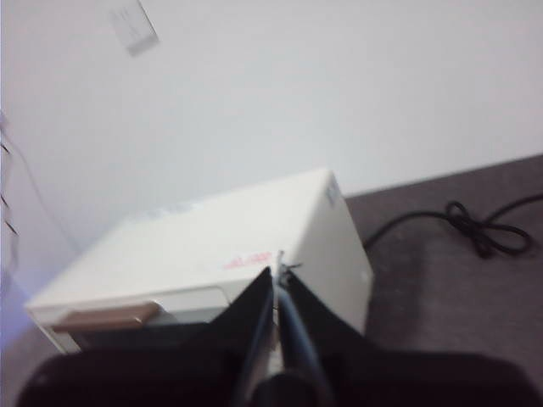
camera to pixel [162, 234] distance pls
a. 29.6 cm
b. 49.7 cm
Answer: b. 49.7 cm
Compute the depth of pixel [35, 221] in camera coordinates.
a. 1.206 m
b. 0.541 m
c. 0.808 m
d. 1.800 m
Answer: a. 1.206 m
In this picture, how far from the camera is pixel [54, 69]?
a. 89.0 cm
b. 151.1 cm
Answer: a. 89.0 cm
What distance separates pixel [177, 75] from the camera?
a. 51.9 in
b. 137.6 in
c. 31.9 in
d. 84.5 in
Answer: c. 31.9 in
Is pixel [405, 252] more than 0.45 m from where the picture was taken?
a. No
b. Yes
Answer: b. Yes
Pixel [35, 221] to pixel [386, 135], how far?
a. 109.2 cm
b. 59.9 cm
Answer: a. 109.2 cm
